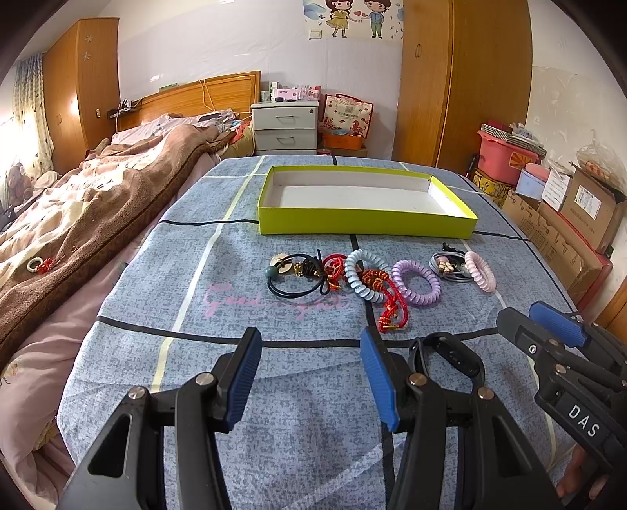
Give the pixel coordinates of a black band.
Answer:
(447, 353)

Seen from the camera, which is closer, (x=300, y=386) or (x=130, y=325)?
(x=300, y=386)

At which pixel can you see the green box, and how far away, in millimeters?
(365, 226), 258 millimeters

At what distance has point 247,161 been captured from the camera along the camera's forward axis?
0.47m

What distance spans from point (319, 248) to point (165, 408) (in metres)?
0.21

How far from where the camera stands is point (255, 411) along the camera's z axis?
12.8 cm

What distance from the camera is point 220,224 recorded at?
0.28 meters

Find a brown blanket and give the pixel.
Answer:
(98, 204)

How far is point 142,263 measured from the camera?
22.2 centimetres

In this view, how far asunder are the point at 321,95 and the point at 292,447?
191.3 centimetres

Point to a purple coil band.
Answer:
[417,283]

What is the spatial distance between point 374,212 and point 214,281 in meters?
0.18

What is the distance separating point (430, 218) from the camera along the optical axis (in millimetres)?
251

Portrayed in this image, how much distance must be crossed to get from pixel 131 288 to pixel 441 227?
35.4 cm

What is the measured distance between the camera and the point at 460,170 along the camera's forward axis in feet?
3.28

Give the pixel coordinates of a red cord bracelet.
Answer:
(392, 306)

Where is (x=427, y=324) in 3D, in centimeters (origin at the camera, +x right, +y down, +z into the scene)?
(9.7, 4.4, 17.8)

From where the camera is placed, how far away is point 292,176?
0.36 meters

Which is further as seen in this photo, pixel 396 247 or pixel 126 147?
pixel 126 147

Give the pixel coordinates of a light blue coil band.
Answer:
[363, 275]

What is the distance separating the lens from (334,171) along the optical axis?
359mm

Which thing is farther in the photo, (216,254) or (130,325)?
(216,254)

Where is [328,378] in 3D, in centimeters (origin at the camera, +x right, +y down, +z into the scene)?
(1.2, 6.9, 14.3)
